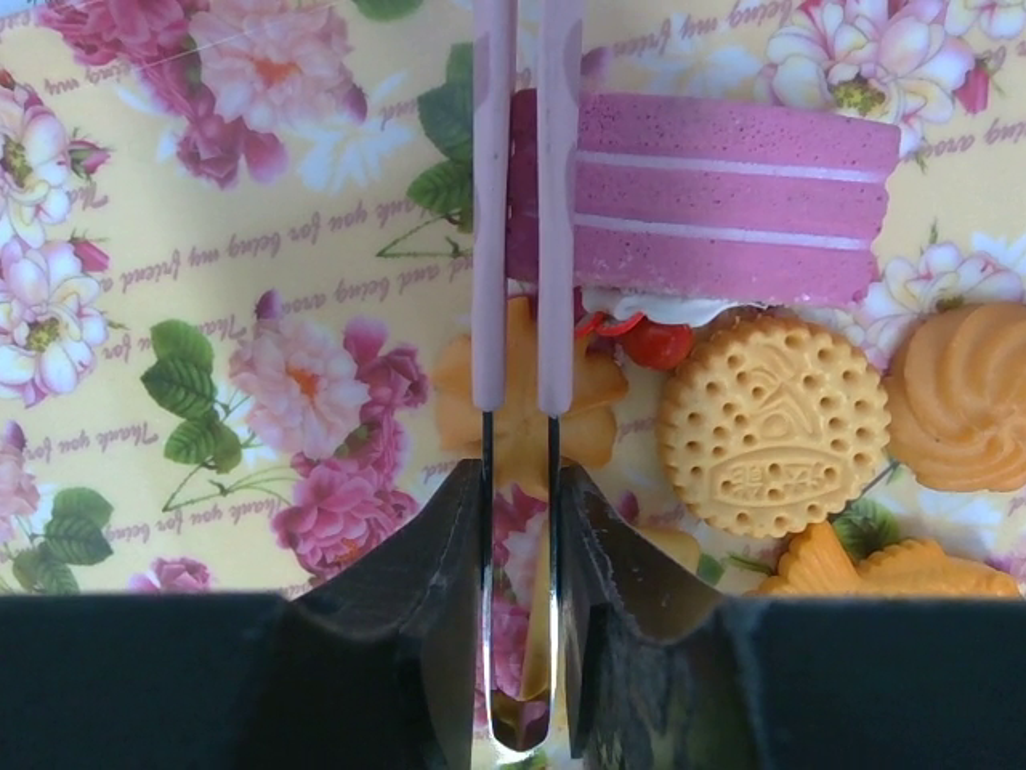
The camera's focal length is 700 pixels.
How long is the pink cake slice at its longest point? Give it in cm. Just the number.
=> 5.3
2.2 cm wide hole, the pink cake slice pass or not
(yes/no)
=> no
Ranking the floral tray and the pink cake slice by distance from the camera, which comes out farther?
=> floral tray
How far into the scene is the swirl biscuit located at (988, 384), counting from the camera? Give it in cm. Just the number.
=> 13.6
